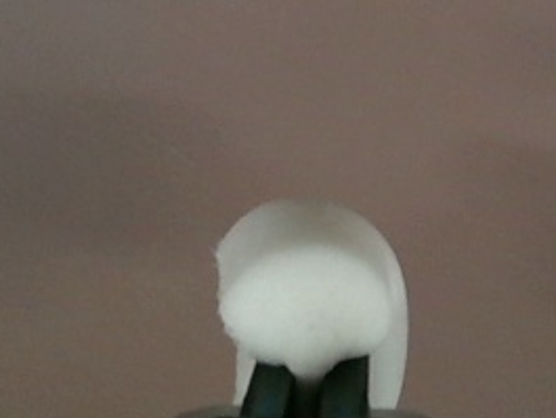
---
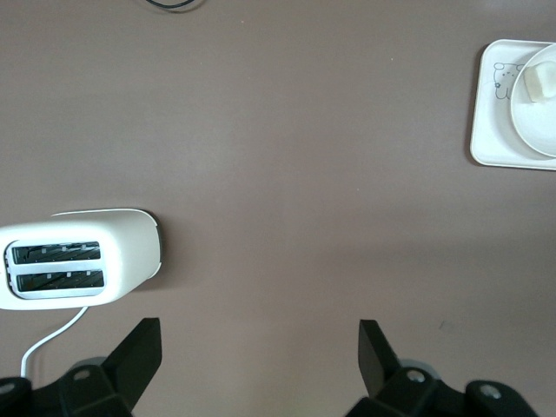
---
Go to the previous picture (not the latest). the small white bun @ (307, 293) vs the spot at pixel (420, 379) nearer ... small white bun @ (307, 293)
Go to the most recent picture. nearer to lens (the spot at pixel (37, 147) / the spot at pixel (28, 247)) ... spot at pixel (28, 247)
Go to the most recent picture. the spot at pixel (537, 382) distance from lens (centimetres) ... 66.6
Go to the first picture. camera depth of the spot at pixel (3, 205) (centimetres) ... 34.5
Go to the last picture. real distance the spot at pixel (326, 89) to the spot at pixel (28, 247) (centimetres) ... 54.9
